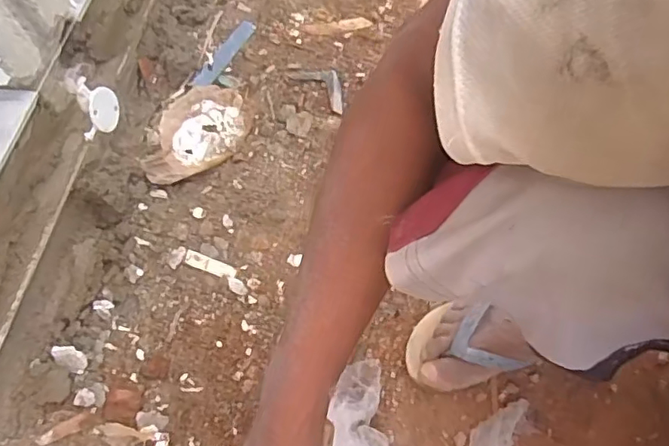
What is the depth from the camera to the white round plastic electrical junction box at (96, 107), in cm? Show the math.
Edge pixels: (86, 83), (86, 139)
Real size across the view: about 7.8 cm
Size in pixels = 139 - 83 = 56 px
Focal length: about 580 px
Depth = focal length * real size / size in pixels = 580 * 7.8 / 56 = 80.8 cm
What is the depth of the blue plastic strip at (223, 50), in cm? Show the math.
Edge pixels: (251, 22), (198, 86)
Real size across the view: about 13.6 cm
Size in pixels = sqrt((251 - 198)^2 + (86 - 22)^2) = 83 px
Depth = focal length * real size / size in pixels = 580 * 13.6 / 83 = 95.0 cm
